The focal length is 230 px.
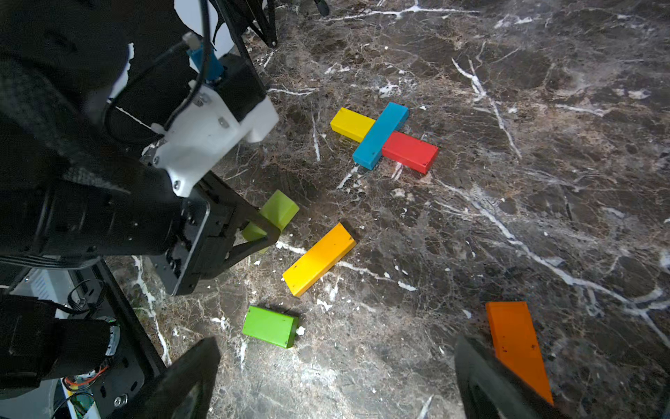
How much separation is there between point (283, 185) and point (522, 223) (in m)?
0.287

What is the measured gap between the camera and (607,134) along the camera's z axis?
0.240 m

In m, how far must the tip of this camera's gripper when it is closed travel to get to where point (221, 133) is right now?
0.141

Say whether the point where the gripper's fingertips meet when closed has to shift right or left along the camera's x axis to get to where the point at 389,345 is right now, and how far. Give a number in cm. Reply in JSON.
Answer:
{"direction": "right", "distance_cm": 5.7}

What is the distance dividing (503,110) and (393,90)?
14.2 centimetres

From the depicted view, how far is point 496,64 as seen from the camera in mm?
308

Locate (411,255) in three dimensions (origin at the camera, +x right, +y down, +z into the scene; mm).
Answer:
(87, 40, 256)

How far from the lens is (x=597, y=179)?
229mm

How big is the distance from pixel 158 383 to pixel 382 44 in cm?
45.9

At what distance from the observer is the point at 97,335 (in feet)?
1.004

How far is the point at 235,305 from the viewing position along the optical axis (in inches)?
11.74

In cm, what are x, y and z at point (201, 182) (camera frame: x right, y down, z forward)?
(-9.0, -2.1, 16.2)

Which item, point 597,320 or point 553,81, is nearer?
point 597,320

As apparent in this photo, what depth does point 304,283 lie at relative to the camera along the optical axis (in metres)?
0.265

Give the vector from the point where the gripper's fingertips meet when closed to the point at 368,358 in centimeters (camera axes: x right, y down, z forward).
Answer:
(3.6, 8.2, 13.9)

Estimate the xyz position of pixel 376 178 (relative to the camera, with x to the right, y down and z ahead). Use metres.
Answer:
(0.058, -0.044, 0.302)

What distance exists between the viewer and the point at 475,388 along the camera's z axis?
0.261 ft

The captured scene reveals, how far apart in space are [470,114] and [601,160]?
131mm

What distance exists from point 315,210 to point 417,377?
20.1 cm

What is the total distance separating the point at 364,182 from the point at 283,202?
11.3 centimetres

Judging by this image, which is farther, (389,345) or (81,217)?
(389,345)

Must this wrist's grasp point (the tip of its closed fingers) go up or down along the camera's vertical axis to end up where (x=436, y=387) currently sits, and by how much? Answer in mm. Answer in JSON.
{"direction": "down", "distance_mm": 93}

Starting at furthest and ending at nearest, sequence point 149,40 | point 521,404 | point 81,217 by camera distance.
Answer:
point 149,40
point 81,217
point 521,404

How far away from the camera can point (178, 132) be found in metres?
0.153

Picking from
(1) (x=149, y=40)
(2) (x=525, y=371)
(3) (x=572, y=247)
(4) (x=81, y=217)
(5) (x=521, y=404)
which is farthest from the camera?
(1) (x=149, y=40)

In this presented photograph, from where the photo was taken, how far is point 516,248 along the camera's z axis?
0.752ft

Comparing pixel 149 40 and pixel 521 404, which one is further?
pixel 149 40
